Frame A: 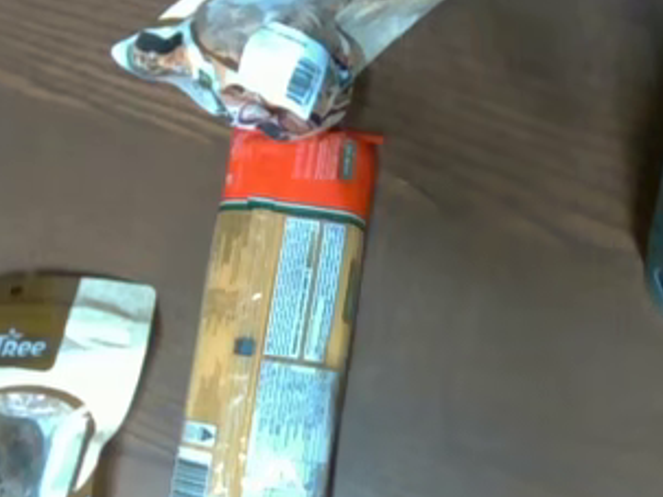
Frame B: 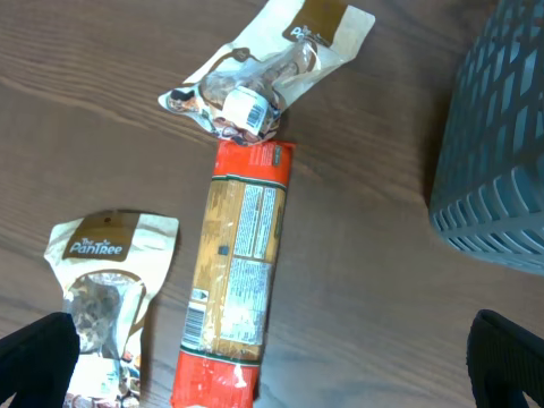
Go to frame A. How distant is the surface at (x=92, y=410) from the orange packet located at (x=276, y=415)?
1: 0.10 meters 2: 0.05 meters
1

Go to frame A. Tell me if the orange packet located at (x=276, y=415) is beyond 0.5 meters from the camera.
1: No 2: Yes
1

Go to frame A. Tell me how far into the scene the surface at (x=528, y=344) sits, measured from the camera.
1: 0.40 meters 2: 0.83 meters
1

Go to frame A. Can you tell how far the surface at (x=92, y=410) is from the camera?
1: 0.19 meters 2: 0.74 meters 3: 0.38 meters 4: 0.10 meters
3

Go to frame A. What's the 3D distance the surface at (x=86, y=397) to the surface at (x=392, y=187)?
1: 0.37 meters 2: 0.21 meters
2

